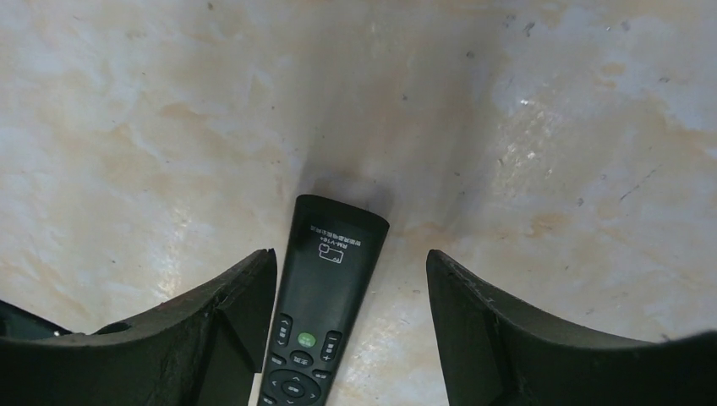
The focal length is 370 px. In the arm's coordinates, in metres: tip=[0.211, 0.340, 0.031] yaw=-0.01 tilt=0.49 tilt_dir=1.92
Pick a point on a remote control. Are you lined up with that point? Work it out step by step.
Remote control: pixel (336, 236)
Going straight down, the gripper lands at: (350, 252)
Error right in the picture ≈ -0.006 m
Error up in the picture ≈ 0.007 m
Picture right, in the arm's axes = (cos(yaw), sin(yaw)) = (cos(-0.01), sin(-0.01)) = (1.000, -0.010)
Picture up, in the arm's axes = (-sin(yaw), cos(yaw)) = (0.010, 1.000)
Move = error right × picture right + error up × picture up = -0.006 × (1.000, -0.010) + 0.007 × (0.010, 1.000) = (-0.006, 0.007) m
New position = tip + move = (0.211, 0.340) + (-0.006, 0.007) = (0.205, 0.347) m
Length of the move = √((-0.006)² + 0.007²) = 0.009 m
Lined up (within 0.02 m)? 0.009 < 0.02, so yes
